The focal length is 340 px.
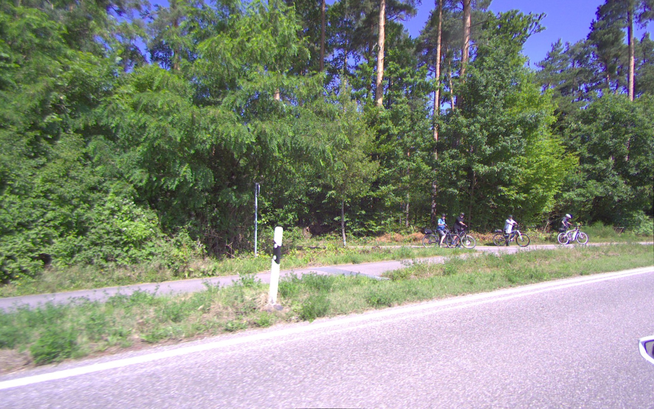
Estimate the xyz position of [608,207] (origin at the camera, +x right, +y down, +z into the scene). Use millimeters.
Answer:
(21680, 32, 26066)

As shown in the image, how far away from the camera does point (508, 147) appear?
18.1 m

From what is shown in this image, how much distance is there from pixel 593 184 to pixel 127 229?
26921 mm

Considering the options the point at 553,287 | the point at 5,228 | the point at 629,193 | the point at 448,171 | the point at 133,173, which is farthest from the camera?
the point at 629,193

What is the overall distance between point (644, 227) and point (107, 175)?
3342cm

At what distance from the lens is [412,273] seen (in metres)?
8.43

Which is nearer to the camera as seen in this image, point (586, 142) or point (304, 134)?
point (304, 134)

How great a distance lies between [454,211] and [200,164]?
54.4 ft

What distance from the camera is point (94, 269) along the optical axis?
296 inches

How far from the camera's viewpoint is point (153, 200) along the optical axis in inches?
380

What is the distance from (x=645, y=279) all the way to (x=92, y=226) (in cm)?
1234

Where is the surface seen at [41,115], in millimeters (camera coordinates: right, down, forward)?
(-7802, -2371, 9085)

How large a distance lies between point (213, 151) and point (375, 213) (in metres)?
11.5

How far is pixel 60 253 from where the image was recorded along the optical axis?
759 centimetres

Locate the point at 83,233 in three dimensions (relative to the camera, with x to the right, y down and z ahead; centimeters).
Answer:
(-590, 61, 806)

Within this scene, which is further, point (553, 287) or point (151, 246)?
point (151, 246)

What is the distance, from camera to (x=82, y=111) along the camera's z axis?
369 inches

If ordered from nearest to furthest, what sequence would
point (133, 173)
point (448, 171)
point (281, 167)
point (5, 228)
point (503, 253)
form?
point (5, 228) → point (133, 173) → point (503, 253) → point (281, 167) → point (448, 171)

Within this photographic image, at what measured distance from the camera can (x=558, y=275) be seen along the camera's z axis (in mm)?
7244

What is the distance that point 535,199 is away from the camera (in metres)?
21.9

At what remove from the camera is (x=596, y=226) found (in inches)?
922

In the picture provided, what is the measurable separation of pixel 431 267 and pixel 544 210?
18718mm
